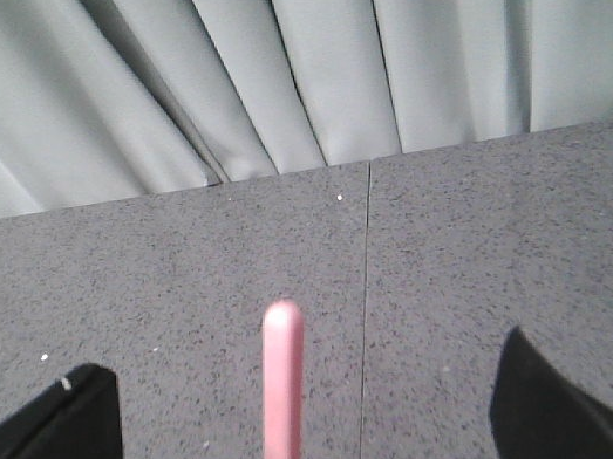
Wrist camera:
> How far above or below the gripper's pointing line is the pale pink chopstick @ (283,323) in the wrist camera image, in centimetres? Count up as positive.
1.1
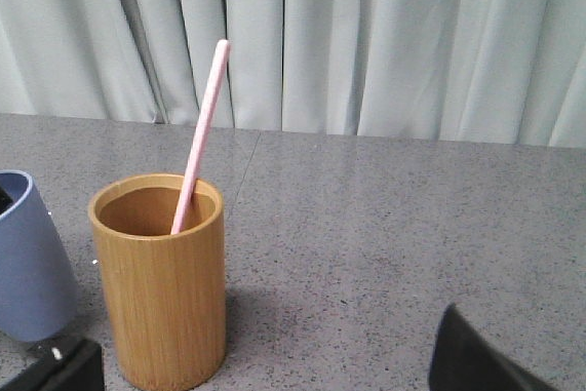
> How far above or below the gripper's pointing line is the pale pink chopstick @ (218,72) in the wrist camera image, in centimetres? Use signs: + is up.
5.2
